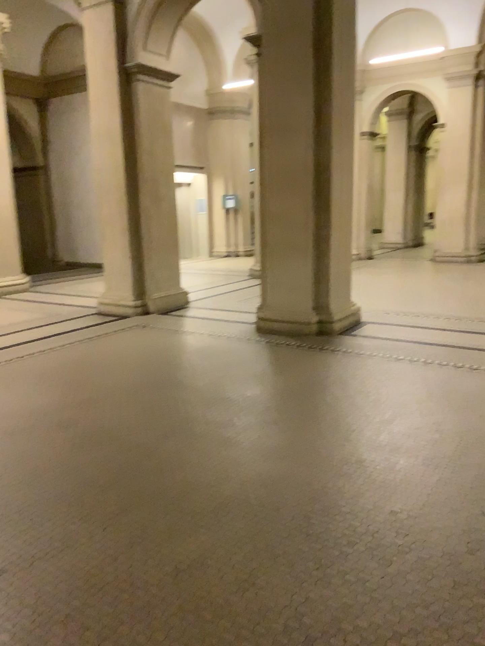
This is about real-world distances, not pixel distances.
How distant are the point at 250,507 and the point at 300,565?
469mm

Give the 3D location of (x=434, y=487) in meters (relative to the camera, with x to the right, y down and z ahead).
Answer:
(0.95, 0.85, 2.65)

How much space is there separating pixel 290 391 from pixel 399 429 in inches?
38.3

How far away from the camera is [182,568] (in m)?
2.10

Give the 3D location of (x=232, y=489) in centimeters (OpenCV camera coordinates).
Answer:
(-5, 87, 268)

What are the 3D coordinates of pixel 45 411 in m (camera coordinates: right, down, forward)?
(-1.38, 0.67, 3.80)

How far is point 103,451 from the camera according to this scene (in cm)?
313

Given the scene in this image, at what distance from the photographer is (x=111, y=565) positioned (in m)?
2.13

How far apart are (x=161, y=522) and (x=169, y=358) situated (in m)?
2.62

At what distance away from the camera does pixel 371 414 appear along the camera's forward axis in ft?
11.9

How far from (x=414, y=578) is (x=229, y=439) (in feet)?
4.85

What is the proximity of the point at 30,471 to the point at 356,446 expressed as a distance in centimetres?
183

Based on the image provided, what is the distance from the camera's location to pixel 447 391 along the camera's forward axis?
13.1 ft

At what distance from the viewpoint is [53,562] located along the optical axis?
2.16 meters

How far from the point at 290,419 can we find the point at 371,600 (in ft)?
5.62

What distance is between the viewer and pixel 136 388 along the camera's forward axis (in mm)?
4211

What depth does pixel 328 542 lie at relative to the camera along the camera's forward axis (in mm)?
2234

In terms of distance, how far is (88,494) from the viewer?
8.73 feet
